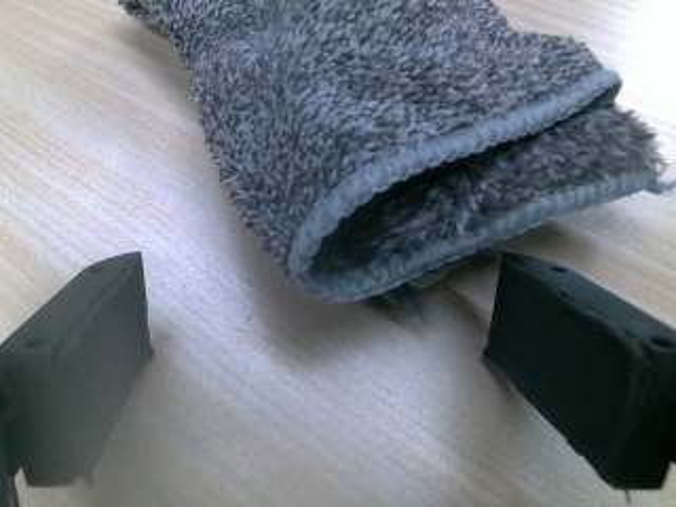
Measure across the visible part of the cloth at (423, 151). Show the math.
Real span ≈ 9.6 cm
Edge pixels: (210, 151), (658, 151)
Span in the image = 658 - 210 = 448 px
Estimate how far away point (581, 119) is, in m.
0.096
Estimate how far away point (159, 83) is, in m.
0.146
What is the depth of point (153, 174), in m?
0.129
